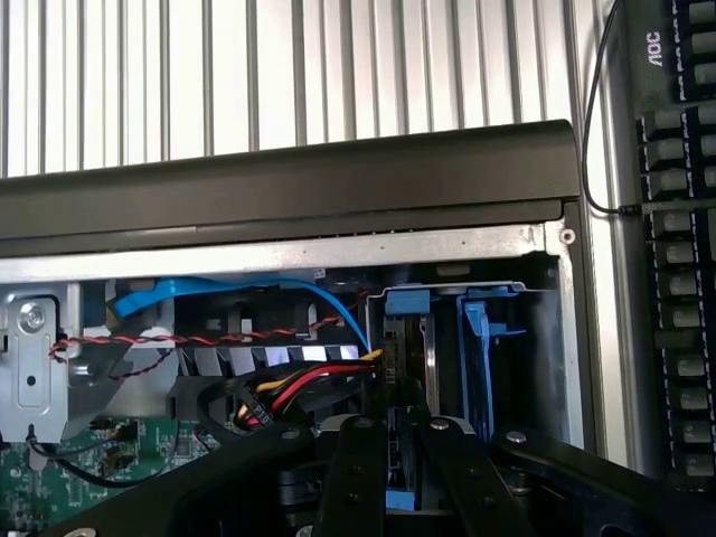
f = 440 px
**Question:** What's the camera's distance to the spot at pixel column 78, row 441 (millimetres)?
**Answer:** 344 millimetres

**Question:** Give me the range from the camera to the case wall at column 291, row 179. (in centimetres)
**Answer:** 16.1 centimetres

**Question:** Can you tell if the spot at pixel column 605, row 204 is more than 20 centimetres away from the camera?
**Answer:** Yes

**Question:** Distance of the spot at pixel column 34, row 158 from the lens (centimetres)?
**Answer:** 39.6 centimetres

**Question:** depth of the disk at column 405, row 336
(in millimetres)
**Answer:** 170 millimetres

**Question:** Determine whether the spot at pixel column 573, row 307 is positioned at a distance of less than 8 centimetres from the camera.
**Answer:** No

